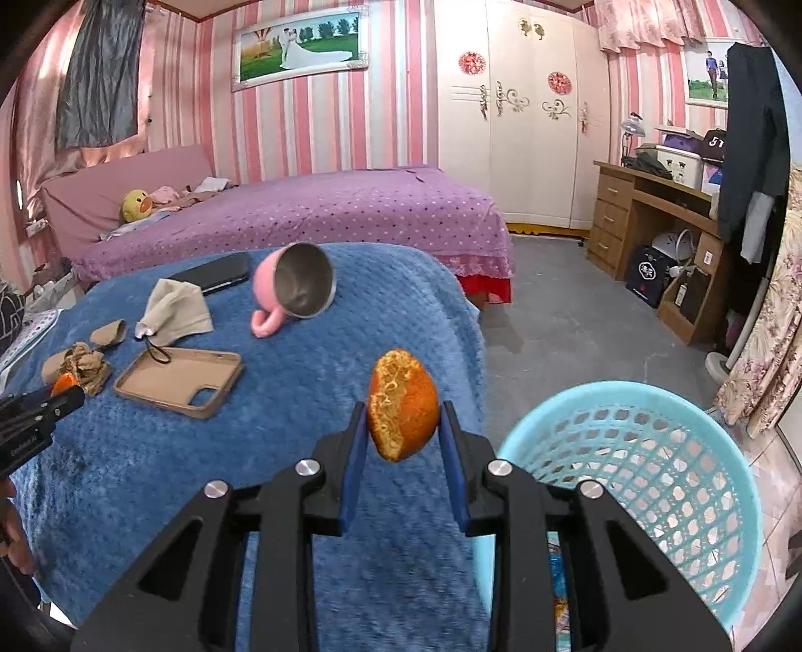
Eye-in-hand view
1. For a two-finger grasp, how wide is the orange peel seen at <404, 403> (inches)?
1.0
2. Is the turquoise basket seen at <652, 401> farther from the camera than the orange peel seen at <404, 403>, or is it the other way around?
turquoise basket
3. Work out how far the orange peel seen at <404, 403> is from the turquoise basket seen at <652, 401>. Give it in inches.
9.7
